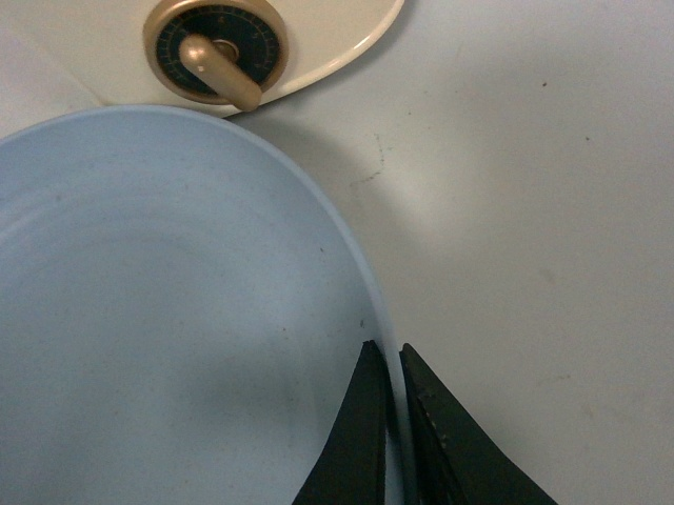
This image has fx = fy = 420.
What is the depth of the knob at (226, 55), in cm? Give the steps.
Actual size: about 4.0 cm
Endpoints: (146, 55), (286, 55)
Size in the image = 286 - 146 = 140 px
Distance = focal length * actual size / size in the image = 420 * 4.0 / 140 = 12.0 cm
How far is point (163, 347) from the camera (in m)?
0.13
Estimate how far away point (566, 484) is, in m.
0.11
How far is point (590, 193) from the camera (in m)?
0.13
